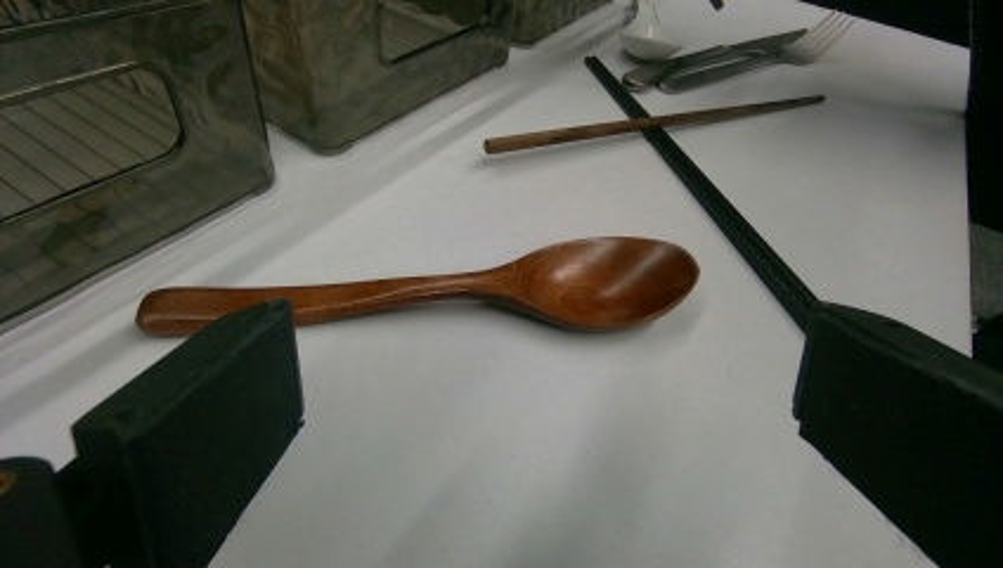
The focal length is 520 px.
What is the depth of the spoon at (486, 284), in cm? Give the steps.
Real size ≈ 17.8 cm
Endpoints: (159, 288), (693, 283)
Size in the image = √((693 - 159)² + (288 - 283)²) = 534 px
Distance = focal length × real size / size in the image = 520 × 17.8 / 534 = 17.3 cm
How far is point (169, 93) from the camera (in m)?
0.16
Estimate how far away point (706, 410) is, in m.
0.17
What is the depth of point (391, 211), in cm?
21.2
